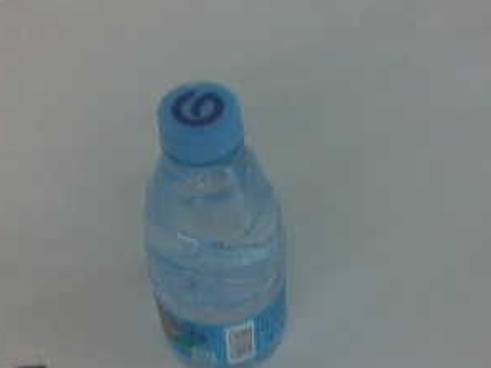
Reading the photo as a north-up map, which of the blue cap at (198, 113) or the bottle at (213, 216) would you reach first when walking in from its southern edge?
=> the bottle
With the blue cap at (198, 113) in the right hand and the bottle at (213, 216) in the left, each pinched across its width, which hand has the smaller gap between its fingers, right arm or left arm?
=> right arm
